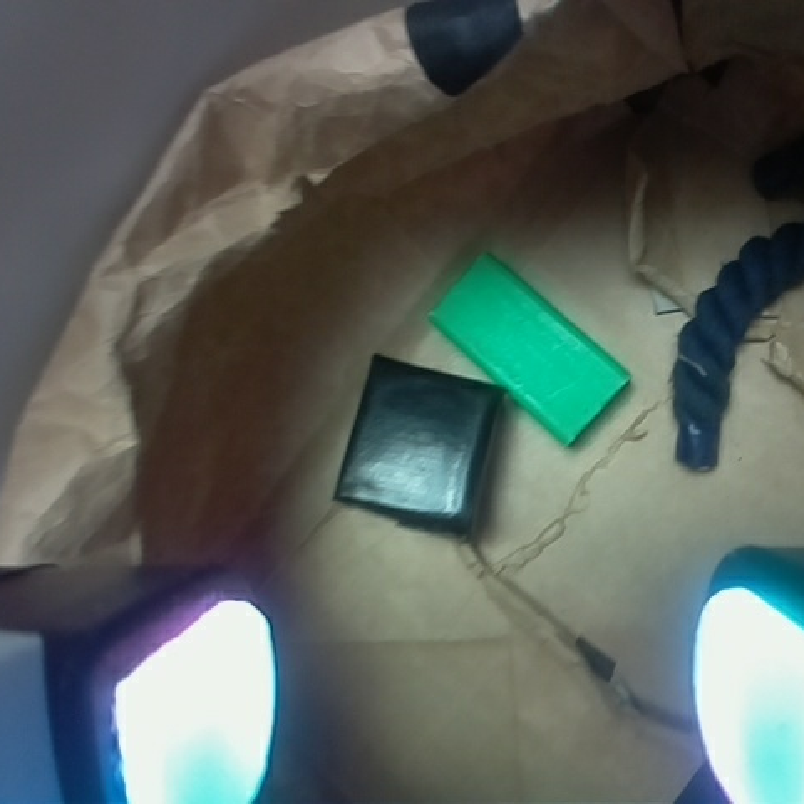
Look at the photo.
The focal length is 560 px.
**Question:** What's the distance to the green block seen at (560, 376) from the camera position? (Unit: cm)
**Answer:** 17 cm

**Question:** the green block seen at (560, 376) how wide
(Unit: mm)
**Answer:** 29 mm

